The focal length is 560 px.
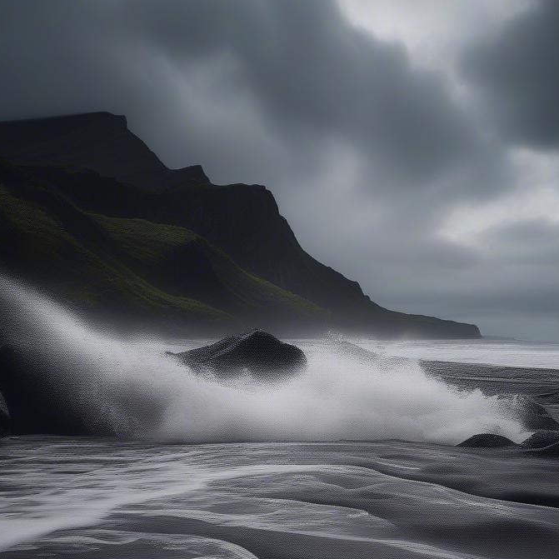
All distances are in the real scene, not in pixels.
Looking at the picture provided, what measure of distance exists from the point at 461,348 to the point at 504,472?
178 feet

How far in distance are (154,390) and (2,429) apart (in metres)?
2.14

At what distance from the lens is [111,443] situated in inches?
300

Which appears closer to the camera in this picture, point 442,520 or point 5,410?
point 442,520

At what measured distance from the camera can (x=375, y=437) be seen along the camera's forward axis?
789cm

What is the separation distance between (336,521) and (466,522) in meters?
0.84

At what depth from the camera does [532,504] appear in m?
4.08

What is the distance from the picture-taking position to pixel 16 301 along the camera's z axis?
38.6 feet

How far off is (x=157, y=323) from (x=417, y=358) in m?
49.9

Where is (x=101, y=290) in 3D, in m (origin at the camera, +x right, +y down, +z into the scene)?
(-24.87, 1.61, 80.46)

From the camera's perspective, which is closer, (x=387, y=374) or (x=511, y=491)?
(x=511, y=491)

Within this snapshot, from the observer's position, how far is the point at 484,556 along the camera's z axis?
2960 mm

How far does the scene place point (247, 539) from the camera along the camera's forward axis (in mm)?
3318

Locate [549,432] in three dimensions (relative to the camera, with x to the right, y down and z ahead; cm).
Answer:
(323, 184, 649)

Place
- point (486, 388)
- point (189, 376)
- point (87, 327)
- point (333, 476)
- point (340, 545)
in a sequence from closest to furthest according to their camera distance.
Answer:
point (340, 545) < point (333, 476) < point (189, 376) < point (87, 327) < point (486, 388)

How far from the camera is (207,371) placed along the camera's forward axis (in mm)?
10102

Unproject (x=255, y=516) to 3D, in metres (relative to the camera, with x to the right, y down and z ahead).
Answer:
(-0.16, 1.61, 3.78)

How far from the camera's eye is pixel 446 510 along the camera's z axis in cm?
388

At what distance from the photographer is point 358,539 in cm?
325

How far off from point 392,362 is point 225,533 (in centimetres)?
1027

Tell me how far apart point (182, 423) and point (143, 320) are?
70519mm

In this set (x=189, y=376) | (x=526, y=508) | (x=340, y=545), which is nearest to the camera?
(x=340, y=545)

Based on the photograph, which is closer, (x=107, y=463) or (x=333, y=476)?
(x=333, y=476)
